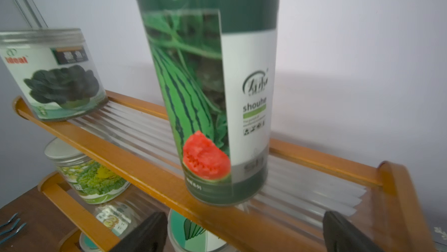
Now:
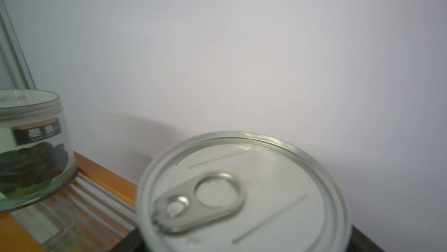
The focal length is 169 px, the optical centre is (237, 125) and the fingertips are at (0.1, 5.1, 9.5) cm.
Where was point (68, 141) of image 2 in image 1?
[95, 70]
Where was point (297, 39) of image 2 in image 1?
out of view
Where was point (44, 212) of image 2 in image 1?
[93, 123]
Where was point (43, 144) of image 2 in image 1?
[77, 67]
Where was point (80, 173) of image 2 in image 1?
[111, 101]
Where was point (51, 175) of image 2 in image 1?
[88, 95]
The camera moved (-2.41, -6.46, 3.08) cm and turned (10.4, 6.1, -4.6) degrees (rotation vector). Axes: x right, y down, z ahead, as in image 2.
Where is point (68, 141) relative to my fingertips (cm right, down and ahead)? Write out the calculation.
Match in image 1: (95, 70)
Lens distortion: small, but non-square pixels can throw off triangulation
Estimated depth ≈ 19.6 cm
Right of the camera ≈ -19.8 cm
Down from the camera ≈ 1.8 cm
From the fingertips = (right, down, depth) - fingertips = (-19.8, 1.8, 19.6) - (0.1, 5.1, 9.5) = (-19.9, -3.3, 10.1) cm
Between the fingers? no
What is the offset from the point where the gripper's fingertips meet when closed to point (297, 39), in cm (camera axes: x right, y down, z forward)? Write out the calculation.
Match in image 1: out of view, so can't triangulate
Estimated depth ≈ 22.7 cm
Right of the camera ≈ 8.0 cm
Down from the camera ≈ -10.8 cm
From the fingertips = (right, down, depth) - fingertips = (8.0, -10.8, 22.7) - (0.1, 5.1, 9.5) = (7.9, -15.9, 13.2) cm
Between the fingers? no
